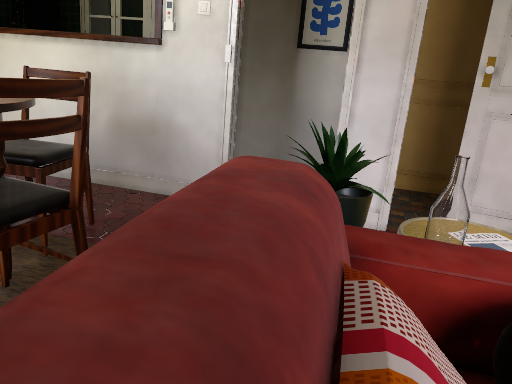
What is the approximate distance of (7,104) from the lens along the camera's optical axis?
48.85 inches

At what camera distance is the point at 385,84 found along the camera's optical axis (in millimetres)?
2430

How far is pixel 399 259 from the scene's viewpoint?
74.6 centimetres

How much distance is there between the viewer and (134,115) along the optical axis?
289.8 centimetres

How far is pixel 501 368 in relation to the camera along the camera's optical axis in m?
0.576

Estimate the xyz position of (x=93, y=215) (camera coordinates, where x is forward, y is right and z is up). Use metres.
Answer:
(2.309, -0.922, -0.133)

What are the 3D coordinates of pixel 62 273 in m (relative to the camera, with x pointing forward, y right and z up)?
(0.312, -0.148, -0.062)

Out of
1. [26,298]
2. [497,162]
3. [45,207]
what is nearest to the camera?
[26,298]

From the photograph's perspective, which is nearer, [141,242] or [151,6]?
[141,242]

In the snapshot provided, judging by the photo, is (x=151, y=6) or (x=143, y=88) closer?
(x=143, y=88)

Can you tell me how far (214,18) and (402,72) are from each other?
1211 mm

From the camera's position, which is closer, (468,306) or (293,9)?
(468,306)

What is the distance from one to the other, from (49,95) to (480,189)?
2.568 meters

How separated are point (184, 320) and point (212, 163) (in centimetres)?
260.3

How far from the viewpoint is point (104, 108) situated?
2.945m

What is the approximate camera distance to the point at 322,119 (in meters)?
3.572

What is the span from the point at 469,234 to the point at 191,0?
222.5 cm

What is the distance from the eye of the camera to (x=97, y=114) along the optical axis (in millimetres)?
2972

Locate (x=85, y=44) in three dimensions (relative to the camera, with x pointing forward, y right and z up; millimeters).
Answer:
(2859, -1198, 1037)

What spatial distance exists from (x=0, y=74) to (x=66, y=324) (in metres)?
3.525

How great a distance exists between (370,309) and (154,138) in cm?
262.2

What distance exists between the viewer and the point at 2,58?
3059mm

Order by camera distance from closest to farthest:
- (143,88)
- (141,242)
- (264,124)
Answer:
(141,242) < (143,88) < (264,124)
